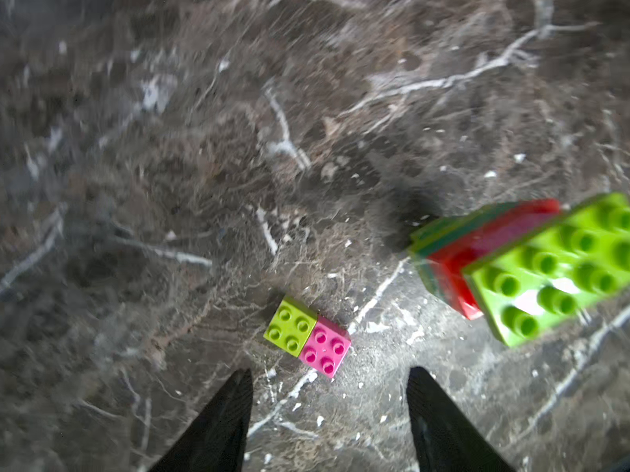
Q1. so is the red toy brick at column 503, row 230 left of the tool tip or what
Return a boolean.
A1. False

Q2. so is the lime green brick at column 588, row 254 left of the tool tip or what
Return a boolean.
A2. False

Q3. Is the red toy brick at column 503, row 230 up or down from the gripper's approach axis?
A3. up

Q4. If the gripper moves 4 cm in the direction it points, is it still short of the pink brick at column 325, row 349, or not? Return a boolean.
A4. True

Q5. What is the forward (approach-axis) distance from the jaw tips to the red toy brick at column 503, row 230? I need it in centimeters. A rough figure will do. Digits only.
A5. 5

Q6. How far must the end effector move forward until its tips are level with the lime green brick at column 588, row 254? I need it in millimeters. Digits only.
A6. 19

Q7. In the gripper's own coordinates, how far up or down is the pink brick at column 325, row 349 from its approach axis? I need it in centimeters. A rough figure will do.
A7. down by 8

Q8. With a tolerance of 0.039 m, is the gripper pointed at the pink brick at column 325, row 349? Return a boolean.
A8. False

